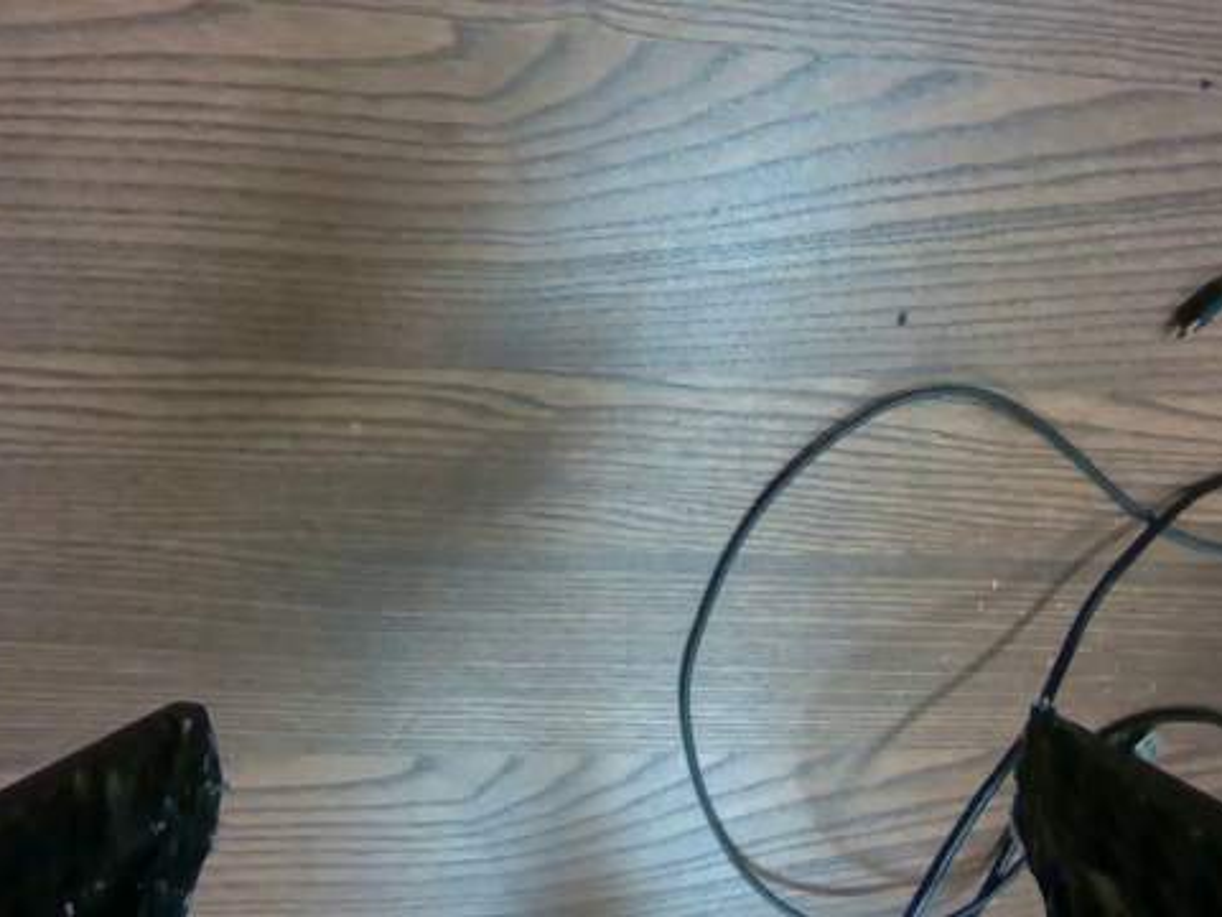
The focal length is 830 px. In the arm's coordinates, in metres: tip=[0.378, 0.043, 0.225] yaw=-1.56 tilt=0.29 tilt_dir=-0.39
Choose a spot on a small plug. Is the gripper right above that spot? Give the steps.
Small plug: at (1195, 314)
Where the gripper would land: (558, 432)
Error right in the image ~ 0.264 m
Error up in the image ~ 0.048 m
Image right, in the arm's axes = (cos(yaw), sin(yaw)) = (cos(-1.56), sin(-1.56)) = (0.011, -1.000)
Image up, in the arm's axes = (-sin(yaw), cos(yaw)) = (1.000, 0.011)
Move = error right * image right + error up * image up = 0.264 * (0.011, -1.000) + 0.048 * (1.000, 0.011) = (0.051, -0.263) m
New position = tip + move = (0.378, 0.043) + (0.051, -0.263) = (0.429, -0.220) m
Length of the move = sqrt(0.051**2 + (-0.263)**2) = 0.268 m
Lined up (within 0.02 m)? 0.268 >= 0.02, so no
